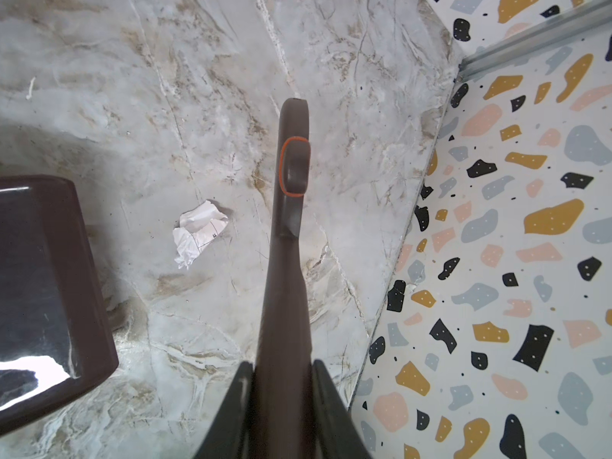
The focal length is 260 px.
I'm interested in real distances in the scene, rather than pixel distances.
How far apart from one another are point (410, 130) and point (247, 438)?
18.21 inches

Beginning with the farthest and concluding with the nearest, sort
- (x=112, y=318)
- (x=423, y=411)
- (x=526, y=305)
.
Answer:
(x=423, y=411)
(x=526, y=305)
(x=112, y=318)

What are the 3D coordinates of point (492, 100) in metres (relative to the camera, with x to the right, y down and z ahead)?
(0.330, -0.217, 0.496)

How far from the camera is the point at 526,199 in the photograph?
1.341 feet

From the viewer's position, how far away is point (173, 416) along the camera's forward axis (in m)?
0.278

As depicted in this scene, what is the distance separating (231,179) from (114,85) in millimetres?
134

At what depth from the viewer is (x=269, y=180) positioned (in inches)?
12.41

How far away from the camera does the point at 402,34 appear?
16.19 inches

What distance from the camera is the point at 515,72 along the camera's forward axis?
0.480 m

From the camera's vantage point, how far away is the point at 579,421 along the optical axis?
0.309m

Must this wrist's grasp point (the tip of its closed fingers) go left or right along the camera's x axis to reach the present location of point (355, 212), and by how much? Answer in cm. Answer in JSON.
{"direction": "right", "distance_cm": 8.2}

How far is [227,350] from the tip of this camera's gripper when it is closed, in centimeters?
24.6

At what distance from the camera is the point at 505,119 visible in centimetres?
46.8

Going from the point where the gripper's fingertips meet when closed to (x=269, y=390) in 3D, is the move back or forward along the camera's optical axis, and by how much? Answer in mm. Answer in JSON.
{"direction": "back", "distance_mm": 17}

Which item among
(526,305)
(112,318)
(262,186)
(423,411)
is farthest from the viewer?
(423,411)

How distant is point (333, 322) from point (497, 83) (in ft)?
1.624

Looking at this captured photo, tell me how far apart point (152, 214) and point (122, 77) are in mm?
122

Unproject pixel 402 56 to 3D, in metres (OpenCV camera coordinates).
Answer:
(0.147, -0.251, 0.416)

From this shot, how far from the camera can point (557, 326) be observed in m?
0.345

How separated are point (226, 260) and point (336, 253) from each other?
0.162 meters

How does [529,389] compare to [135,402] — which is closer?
[135,402]

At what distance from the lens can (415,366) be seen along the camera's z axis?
1.447 feet

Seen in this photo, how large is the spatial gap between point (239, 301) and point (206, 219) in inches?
3.99

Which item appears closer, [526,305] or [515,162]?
[526,305]

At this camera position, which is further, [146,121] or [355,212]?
[355,212]

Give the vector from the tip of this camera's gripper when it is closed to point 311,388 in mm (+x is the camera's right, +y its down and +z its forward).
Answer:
(12, -3, -12)

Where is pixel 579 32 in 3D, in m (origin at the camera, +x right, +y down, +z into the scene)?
(0.397, -0.271, 0.419)
